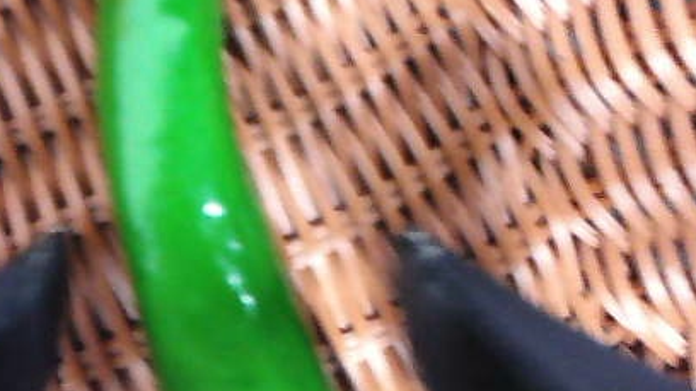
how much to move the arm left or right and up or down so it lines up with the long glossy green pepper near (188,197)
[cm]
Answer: I'd say 0.7 cm to the left and 1.5 cm up.
